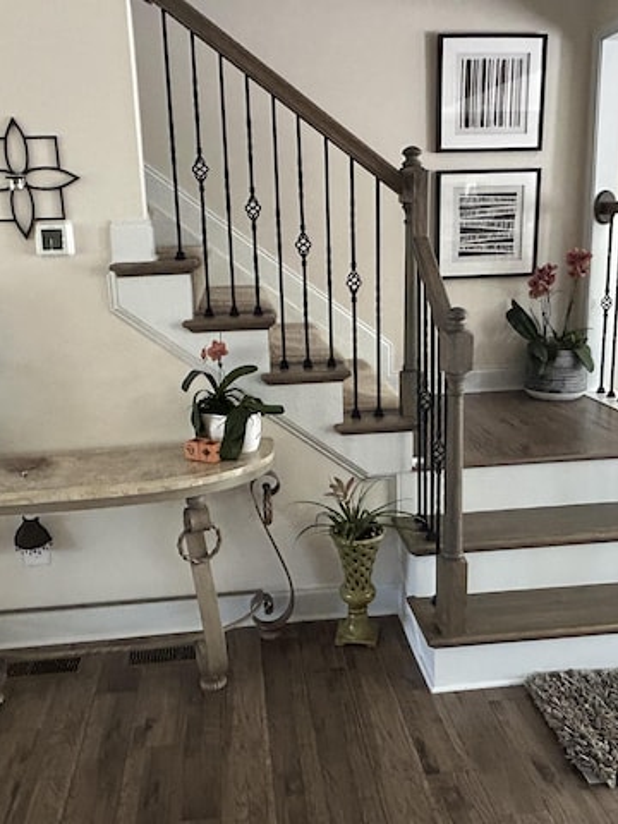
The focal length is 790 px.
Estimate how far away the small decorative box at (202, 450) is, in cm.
260.4
